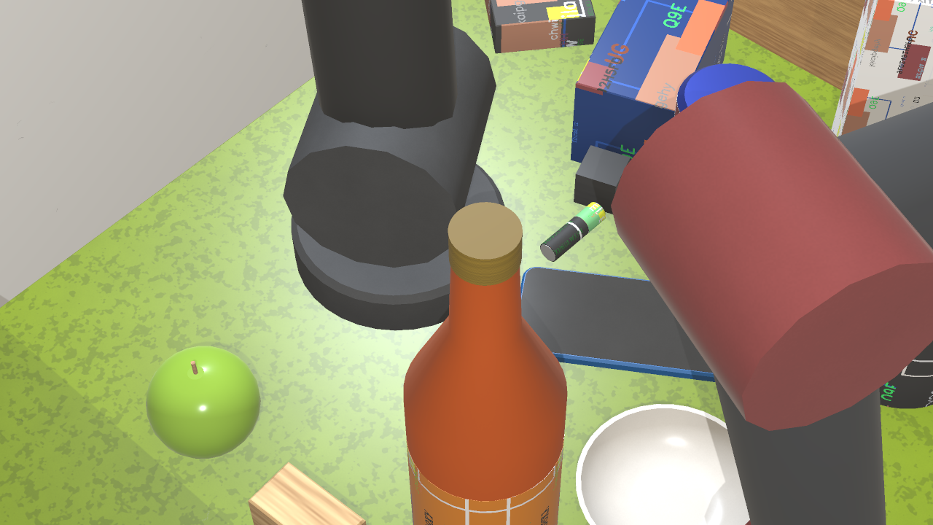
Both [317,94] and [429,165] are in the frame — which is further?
[317,94]

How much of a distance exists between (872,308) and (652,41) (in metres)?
0.649

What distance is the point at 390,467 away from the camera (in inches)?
34.42

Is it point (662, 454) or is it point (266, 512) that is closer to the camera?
point (266, 512)

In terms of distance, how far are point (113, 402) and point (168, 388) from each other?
3.10 inches

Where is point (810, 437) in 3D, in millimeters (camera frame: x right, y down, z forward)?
(100, 51, 432)

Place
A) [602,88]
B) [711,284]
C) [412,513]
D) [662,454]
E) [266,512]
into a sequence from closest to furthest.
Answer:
[711,284] → [412,513] → [266,512] → [662,454] → [602,88]

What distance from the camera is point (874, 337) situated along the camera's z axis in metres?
0.374

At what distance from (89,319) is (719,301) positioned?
65.3cm

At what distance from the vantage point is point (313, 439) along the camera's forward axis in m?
0.887

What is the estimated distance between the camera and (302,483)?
824mm

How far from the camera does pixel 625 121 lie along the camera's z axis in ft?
3.199

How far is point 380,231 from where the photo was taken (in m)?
0.875

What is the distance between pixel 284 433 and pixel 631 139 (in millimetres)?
302

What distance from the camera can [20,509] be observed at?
85.9 cm

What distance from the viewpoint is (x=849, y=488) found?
1.545ft

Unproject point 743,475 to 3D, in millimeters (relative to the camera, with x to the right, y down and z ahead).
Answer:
(91, 70, 487)
